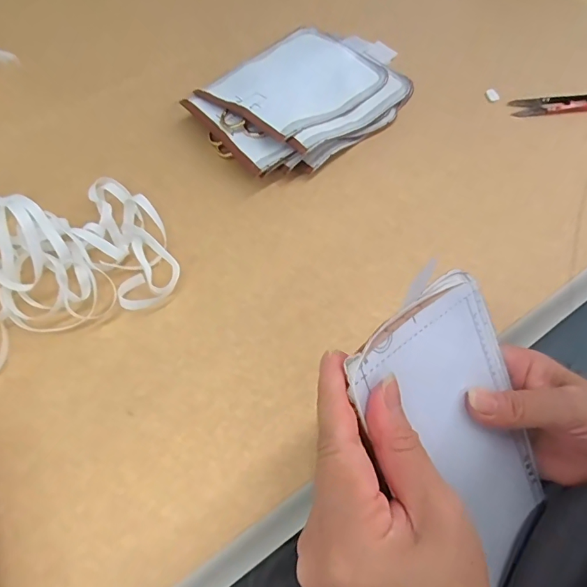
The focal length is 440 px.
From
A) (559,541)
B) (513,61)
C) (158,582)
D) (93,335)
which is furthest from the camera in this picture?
(513,61)

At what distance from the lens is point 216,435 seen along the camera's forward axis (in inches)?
13.08

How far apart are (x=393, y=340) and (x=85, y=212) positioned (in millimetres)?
325

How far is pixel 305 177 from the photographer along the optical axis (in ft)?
1.422

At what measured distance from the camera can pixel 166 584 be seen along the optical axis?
29.0 cm

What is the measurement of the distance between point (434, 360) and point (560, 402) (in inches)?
3.11

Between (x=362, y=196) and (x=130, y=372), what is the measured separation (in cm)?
26.6

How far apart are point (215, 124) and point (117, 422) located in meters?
0.285

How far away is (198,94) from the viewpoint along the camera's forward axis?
1.444ft

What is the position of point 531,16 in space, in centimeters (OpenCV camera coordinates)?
(38.8, -45.1, 70.8)

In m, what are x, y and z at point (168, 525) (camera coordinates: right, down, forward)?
(-0.088, 0.162, 0.304)

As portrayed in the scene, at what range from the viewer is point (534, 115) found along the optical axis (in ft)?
1.574

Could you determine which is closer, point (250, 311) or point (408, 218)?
point (250, 311)

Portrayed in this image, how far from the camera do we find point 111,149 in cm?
43.9

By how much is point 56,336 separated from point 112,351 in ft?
0.158

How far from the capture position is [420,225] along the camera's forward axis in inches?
16.54

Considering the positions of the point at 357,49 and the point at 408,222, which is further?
the point at 357,49

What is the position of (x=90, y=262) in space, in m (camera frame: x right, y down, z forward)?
(-0.168, -0.026, 0.361)

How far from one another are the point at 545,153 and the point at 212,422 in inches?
16.99

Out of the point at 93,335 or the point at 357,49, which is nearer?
the point at 93,335

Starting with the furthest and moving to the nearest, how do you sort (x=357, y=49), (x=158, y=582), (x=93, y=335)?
(x=357, y=49), (x=93, y=335), (x=158, y=582)

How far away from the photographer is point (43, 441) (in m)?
0.326

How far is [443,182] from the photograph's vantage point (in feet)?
1.454
